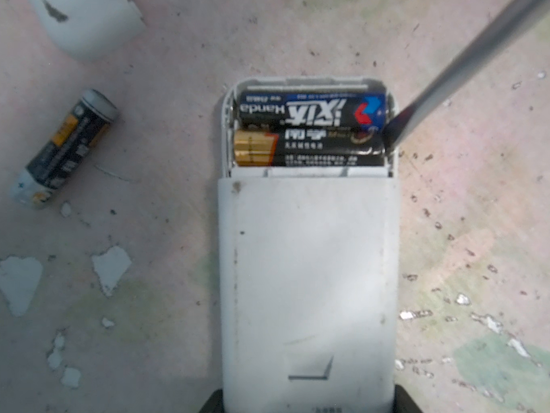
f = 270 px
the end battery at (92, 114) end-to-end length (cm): 4
